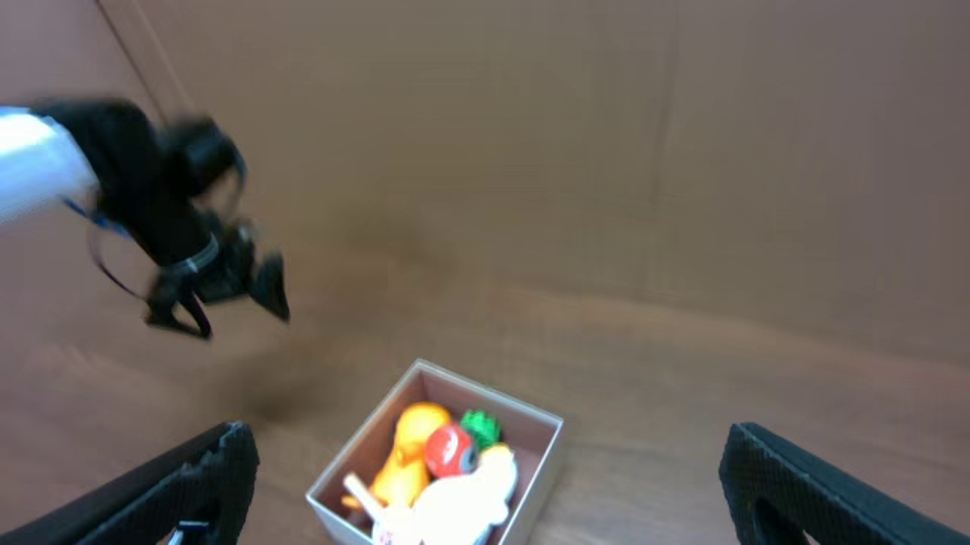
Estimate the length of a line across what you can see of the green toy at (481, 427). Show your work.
True size ≈ 4.4 cm
Endpoints: (470, 412), (493, 442)
Size in pixels = √((493 - 470)² + (442 - 412)²) = 38 px
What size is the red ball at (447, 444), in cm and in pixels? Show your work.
True size ≈ 5.2 cm
Endpoints: (443, 425), (455, 475)
Size in pixels = √((455 - 443)² + (475 - 425)²) = 51 px
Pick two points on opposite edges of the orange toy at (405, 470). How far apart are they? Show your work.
True size ≈ 12.1 cm
Endpoints: (390, 506), (434, 405)
Size in pixels = √((434 - 390)² + (506 - 405)²) = 110 px
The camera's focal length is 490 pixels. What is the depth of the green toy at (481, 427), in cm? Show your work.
Depth = focal length · true size / size in pixels = 490 · 4.4 / 38 = 56.7 cm
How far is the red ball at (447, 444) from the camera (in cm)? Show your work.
Depth = focal length · true size / size in pixels = 490 · 5.2 / 51 = 50.0 cm
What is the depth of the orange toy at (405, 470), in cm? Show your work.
Depth = focal length · true size / size in pixels = 490 · 12.1 / 110 = 53.9 cm
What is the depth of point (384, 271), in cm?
90.8
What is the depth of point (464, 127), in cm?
69.2
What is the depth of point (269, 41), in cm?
72.9
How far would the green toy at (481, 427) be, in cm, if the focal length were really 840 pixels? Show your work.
Depth = focal length · true size / size in pixels = 840 · 4.4 / 38 = 97.3 cm
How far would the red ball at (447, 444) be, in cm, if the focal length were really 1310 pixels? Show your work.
Depth = focal length · true size / size in pixels = 1310 · 5.2 / 51 = 133.6 cm
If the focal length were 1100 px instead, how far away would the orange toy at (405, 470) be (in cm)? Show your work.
Depth = focal length · true size / size in pixels = 1100 · 12.1 / 110 = 121.0 cm
